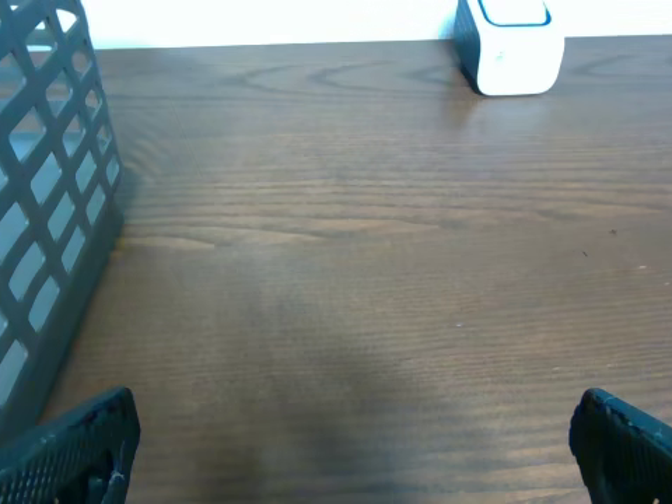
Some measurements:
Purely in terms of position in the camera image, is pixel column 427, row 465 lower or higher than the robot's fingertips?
lower
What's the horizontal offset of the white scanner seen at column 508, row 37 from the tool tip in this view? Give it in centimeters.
14.8cm to the right
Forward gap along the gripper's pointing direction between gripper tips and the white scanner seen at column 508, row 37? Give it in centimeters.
40.4cm
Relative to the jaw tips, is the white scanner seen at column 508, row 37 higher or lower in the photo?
higher
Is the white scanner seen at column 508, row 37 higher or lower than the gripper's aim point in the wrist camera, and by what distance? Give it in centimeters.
6.7cm up
